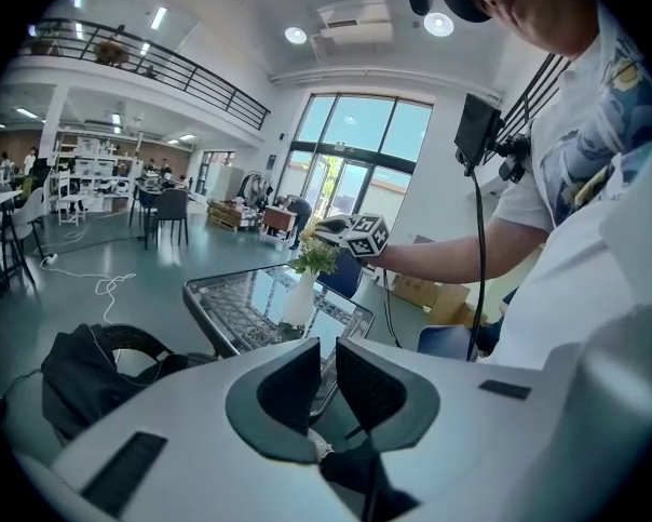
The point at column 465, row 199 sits 2.52m from the camera.
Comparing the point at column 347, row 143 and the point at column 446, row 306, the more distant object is the point at column 347, row 143.
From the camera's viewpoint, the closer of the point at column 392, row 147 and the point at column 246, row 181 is the point at column 392, row 147.
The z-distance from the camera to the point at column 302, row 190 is 4.23m.
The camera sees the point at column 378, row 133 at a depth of 3.26m.
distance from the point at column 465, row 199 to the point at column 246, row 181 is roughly 5.35m
